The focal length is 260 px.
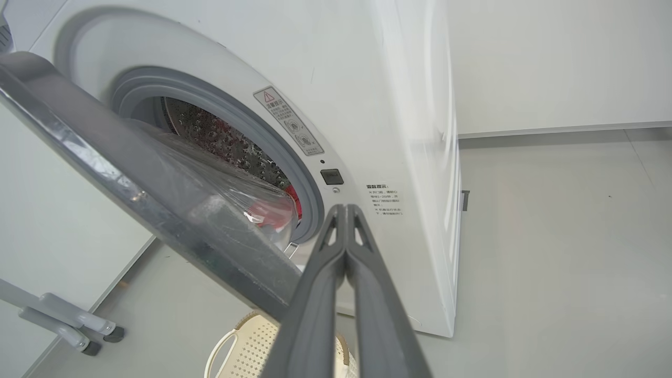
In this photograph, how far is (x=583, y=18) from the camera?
0.46 m

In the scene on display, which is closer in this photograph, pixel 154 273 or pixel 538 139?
pixel 538 139

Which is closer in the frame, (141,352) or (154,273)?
(141,352)

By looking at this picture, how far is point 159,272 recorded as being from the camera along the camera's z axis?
39.76 inches

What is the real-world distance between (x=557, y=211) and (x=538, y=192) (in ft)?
0.24

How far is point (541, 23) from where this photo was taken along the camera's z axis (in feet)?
1.63

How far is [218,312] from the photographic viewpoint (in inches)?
29.66

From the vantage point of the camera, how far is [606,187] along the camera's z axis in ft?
1.93

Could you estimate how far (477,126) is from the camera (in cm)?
70.9

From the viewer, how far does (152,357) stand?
71.4 centimetres

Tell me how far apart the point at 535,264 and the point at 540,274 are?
0.02m

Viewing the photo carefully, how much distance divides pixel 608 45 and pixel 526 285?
1.649ft

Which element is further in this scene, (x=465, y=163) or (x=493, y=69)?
(x=465, y=163)

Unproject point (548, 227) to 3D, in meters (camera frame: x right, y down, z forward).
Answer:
(0.490, 0.041, 0.576)

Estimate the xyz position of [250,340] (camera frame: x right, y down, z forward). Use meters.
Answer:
(-0.180, 0.279, 0.541)

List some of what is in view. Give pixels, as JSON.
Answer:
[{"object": "clothes", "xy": [273, 212]}, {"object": "door", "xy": [131, 172]}]

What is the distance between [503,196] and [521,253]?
7.14 inches

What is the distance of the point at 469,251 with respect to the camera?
0.60 metres
